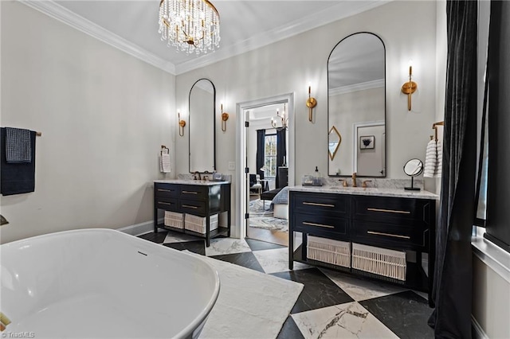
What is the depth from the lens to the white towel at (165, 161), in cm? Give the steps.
Edge pixels: (165, 153), (165, 173)
Actual size across the line of sight ≈ 35.5 cm
Size in the image = 173 − 153 = 20 px
Focal length ≈ 220 px
Depth = focal length × actual size / size in the image = 220 × 35.5 / 20 = 390.5 cm
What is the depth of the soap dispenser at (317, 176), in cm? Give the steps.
Edge pixels: (315, 166), (318, 186)
Actual size across the line of sight ≈ 25.1 cm
Size in the image = √((318 − 315)² + (186 − 166)²) = 20 px
Depth = focal length × actual size / size in the image = 220 × 25.1 / 20 = 276.1 cm
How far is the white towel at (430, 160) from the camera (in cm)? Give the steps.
Edge pixels: (433, 139), (429, 177)
Actual size across the line of sight ≈ 33.8 cm
Size in the image = √((433 − 429)² + (177 − 139)²) = 38 px
Depth = focal length × actual size / size in the image = 220 × 33.8 / 38 = 195.7 cm
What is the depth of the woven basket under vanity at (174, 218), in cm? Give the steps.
Edge pixels: (163, 219), (184, 219)
Actual size across the line of sight ≈ 31.8 cm
Size in the image = 184 − 163 = 21 px
Depth = focal length × actual size / size in the image = 220 × 31.8 / 21 = 333.1 cm
